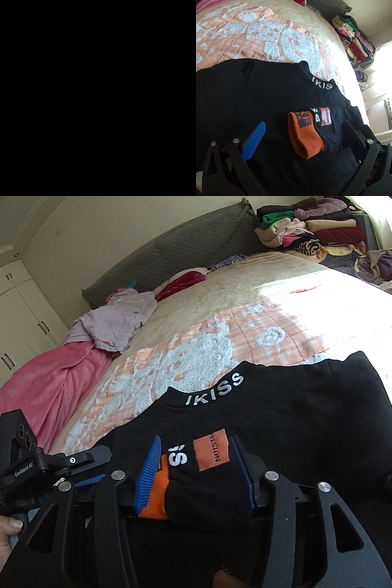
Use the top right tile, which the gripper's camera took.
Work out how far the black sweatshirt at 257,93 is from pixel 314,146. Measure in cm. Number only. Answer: 12.6
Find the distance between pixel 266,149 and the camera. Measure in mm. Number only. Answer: 117
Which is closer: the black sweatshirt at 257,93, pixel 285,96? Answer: black sweatshirt at 257,93
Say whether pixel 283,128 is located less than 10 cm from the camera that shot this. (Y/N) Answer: N.
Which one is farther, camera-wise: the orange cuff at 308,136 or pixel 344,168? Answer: pixel 344,168
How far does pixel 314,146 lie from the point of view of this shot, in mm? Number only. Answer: 140
